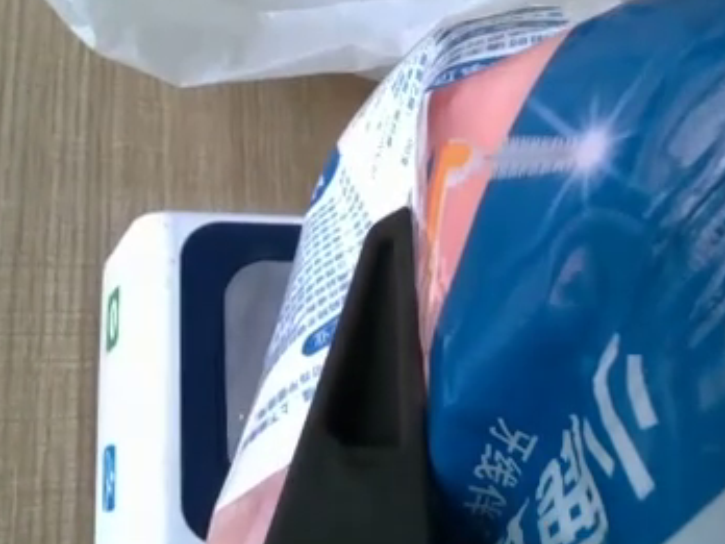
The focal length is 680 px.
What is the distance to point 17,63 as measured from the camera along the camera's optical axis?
245 mm

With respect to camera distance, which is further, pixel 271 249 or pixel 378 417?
pixel 271 249

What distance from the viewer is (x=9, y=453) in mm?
205

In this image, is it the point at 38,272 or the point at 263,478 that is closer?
the point at 263,478

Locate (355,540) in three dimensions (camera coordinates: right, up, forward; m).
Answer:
(-0.001, -0.026, 0.065)

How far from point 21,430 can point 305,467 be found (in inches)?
6.63

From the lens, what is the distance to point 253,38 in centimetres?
22.6

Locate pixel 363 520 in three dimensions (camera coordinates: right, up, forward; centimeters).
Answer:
(0.0, -2.4, 6.7)

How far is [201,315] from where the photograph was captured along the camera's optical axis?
0.183m

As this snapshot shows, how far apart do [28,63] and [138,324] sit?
0.398ft

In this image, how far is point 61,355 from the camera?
22.0cm

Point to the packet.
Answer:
[707, 261]

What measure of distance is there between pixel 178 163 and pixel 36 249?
0.192 ft

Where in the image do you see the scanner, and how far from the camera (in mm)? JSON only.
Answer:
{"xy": [171, 405], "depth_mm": 173}

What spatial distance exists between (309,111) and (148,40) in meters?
0.090

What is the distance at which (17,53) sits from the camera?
246 millimetres

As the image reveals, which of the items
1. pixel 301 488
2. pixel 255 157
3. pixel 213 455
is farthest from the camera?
pixel 255 157

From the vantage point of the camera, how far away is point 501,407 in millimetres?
65

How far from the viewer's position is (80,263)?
0.231m
